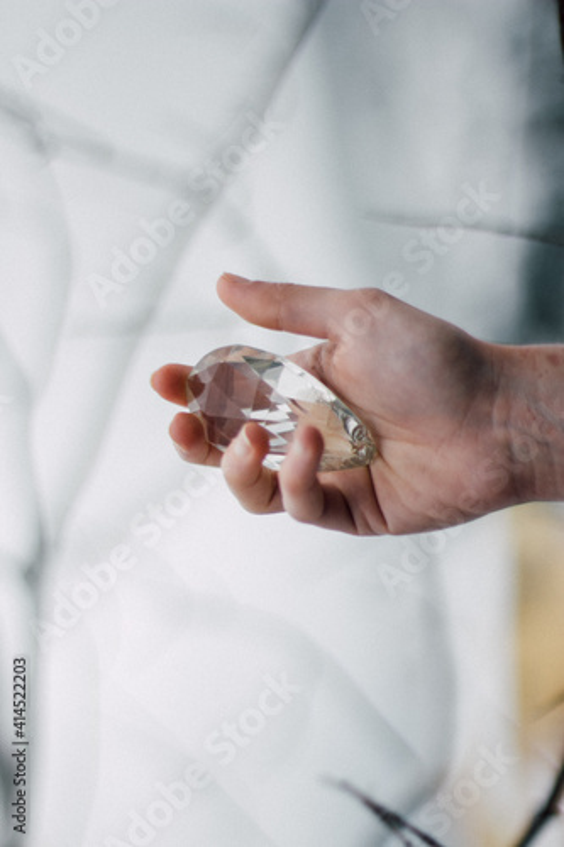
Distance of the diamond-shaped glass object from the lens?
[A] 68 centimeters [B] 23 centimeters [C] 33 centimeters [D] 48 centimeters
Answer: D
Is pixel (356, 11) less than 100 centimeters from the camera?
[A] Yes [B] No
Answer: A
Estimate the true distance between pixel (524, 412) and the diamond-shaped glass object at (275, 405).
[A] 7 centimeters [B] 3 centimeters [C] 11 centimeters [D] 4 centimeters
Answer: C
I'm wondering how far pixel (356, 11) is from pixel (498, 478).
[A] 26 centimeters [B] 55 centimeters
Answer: A
